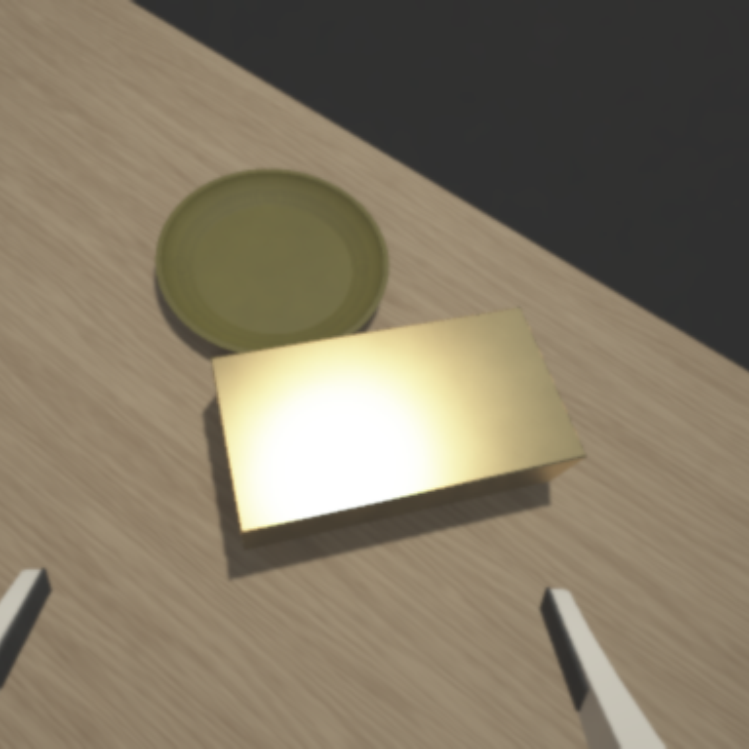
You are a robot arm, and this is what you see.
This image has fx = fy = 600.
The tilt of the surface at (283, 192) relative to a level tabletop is 27 deg.
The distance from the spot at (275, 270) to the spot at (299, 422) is 11.9 centimetres.
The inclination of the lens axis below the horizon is 62 deg.
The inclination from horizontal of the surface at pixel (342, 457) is 0 deg.
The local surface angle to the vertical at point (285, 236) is 90 deg.
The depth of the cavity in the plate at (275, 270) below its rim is 1.1 centimetres.
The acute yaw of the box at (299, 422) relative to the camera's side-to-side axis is 16 deg.
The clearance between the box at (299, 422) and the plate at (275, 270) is 0.7 centimetres.
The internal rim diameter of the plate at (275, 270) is 12.9 centimetres.
